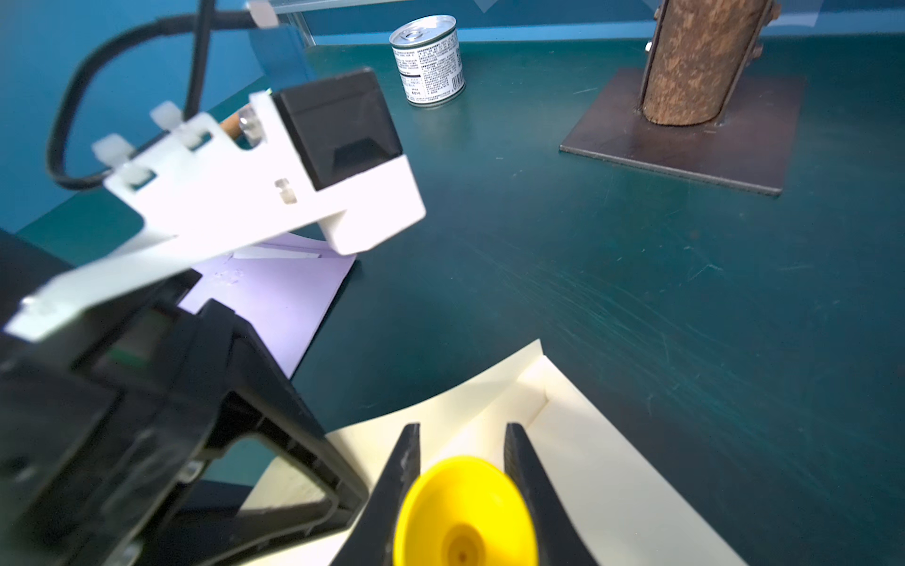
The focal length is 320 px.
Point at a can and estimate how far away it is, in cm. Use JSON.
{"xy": [425, 40], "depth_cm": 33.3}
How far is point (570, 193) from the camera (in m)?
0.25
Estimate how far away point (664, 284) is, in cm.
18.5
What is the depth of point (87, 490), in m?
0.07
